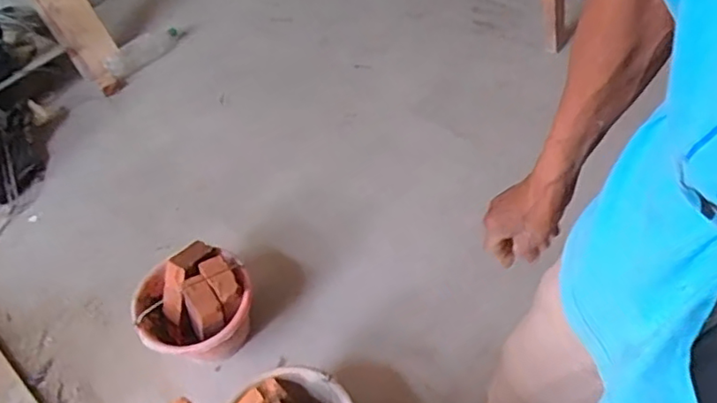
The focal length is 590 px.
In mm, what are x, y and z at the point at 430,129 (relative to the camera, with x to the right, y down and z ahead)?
(197, -197, 1628)

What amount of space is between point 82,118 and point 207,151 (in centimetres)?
45.5

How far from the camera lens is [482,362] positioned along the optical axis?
46.98 inches

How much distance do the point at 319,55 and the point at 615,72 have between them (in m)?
1.423

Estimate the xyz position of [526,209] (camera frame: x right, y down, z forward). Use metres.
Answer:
(0.170, 0.008, 0.600)

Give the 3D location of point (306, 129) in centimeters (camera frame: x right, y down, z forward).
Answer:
(-14.4, -20.1, 165.7)

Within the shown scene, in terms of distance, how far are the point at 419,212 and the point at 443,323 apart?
0.307 metres

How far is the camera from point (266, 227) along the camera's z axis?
4.750 ft

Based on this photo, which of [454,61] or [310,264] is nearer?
[310,264]

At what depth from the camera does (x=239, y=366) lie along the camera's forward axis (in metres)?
1.249

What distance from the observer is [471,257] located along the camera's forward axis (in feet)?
4.431

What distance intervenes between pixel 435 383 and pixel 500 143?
691 mm

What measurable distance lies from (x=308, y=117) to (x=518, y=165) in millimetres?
593

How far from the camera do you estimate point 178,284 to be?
1.176 metres

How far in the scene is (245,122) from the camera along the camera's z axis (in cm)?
167.3

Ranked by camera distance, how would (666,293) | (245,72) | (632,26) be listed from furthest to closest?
(245,72), (632,26), (666,293)

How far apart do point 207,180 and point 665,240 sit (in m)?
1.236

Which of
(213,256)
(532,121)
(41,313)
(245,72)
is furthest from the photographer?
(245,72)

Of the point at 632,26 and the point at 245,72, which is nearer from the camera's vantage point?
the point at 632,26

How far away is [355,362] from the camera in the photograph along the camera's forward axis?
1.218 metres

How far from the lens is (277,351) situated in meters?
1.241

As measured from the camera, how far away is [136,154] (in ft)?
5.147
